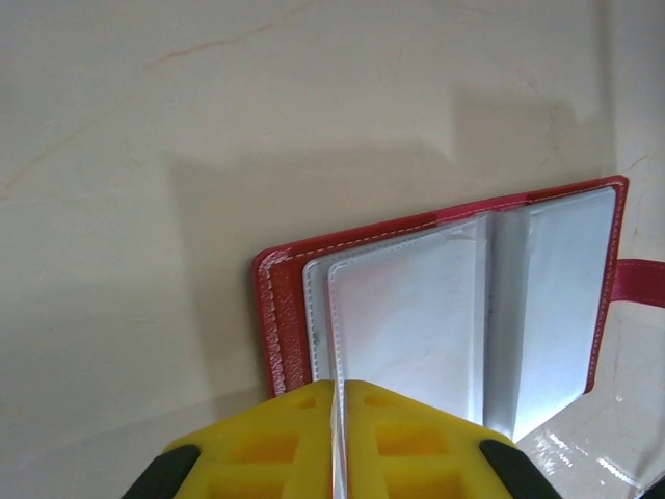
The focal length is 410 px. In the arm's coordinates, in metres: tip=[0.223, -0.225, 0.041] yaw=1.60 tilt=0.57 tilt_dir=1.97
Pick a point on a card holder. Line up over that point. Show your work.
Card holder: pixel (281, 312)
Where the gripper would land: (303, 364)
Error right in the image ≈ -0.005 m
Error up in the image ≈ 0.015 m
Image right, in the arm's axes = (cos(yaw), sin(yaw)) = (cos(1.60), sin(1.60)) = (-0.029, 1.000)
Image up, in the arm's axes = (-sin(yaw), cos(yaw)) = (-1.000, -0.029)
Move = error right × image right + error up × image up = -0.005 × (-0.029, 1.000) + 0.015 × (-1.000, -0.029) = (-0.015, -0.005) m
Target = tip + move = (0.223, -0.225) + (-0.015, -0.005) = (0.208, -0.230) m
Length of the move = √((-0.015)² + (-0.005)²) = 0.016 m
Already lined up (within 0.02 m)? 0.016 < 0.02, so yes
